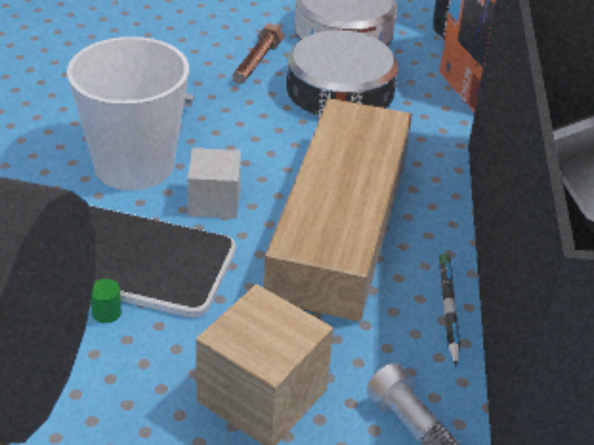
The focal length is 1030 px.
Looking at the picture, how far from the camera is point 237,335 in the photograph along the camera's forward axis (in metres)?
0.546

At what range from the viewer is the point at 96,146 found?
68.6 cm

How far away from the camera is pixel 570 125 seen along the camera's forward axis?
0.684 meters

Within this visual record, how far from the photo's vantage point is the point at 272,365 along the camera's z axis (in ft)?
1.746

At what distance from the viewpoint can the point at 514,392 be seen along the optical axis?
0.513 meters

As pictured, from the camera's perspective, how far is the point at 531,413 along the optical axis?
1.629 feet
